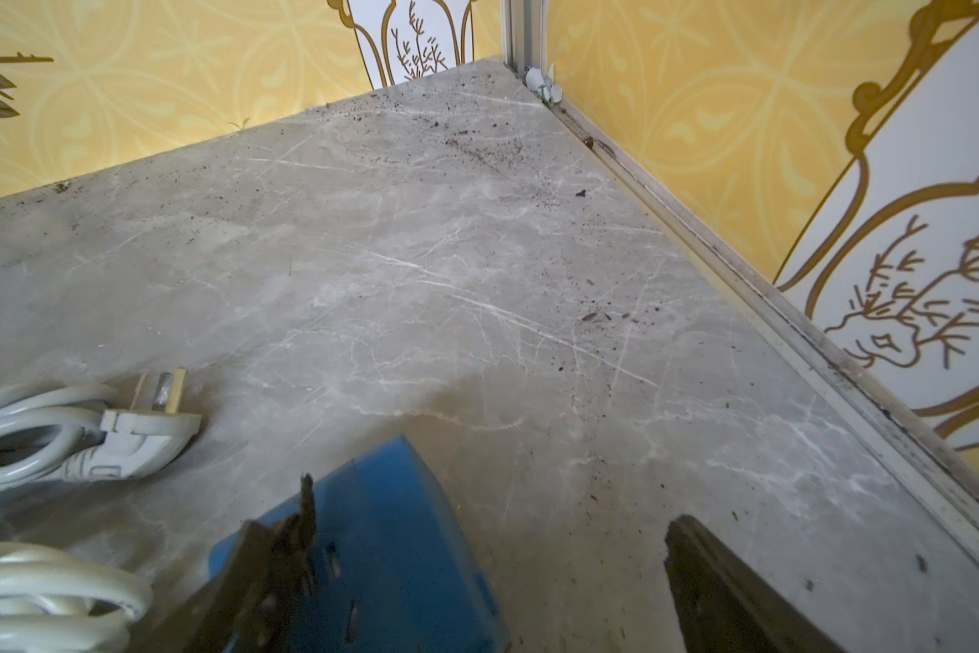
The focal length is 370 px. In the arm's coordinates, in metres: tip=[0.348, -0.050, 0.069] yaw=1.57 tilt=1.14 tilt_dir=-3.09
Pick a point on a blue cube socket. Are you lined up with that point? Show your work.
Blue cube socket: at (401, 596)
Spot straight below the gripper: (497, 571)
Gap right in the image ~ -0.019 m
Gap up in the image ~ -0.012 m
Image right, in the arm's axes = (cos(yaw), sin(yaw)) = (cos(1.57), sin(1.57)) = (0.001, 1.000)
Image up, in the arm's axes = (-sin(yaw), cos(yaw)) = (-1.000, 0.001)
Move = gap right * image right + gap up * image up = -0.019 * (0.001, 1.000) + (-0.012) * (-1.000, 0.001) = (0.012, -0.019) m
Goal = tip + move = (0.348, -0.050) + (0.012, -0.019) = (0.360, -0.069) m
Distance to move = sqrt(0.012**2 + (-0.019)**2) = 0.022 m
Lined up (within 0.02 m)? 0.022 >= 0.02, so no
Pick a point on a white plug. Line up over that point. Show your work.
White plug: at (146, 436)
Spot straight below the gripper: (497, 571)
Gap right in the image ~ -0.154 m
Gap up in the image ~ 0.044 m
Image right, in the arm's axes = (cos(yaw), sin(yaw)) = (cos(1.57), sin(1.57)) = (0.001, 1.000)
Image up, in the arm's axes = (-sin(yaw), cos(yaw)) = (-1.000, 0.001)
Move = gap right * image right + gap up * image up = -0.154 * (0.001, 1.000) + 0.044 * (-1.000, 0.001) = (-0.044, -0.154) m
Goal = tip + move = (0.348, -0.050) + (-0.044, -0.154) = (0.304, -0.204) m
Distance to move = sqrt((-0.044)**2 + (-0.154)**2) = 0.160 m
Already lined up (within 0.02 m)? 0.160 >= 0.02, so no
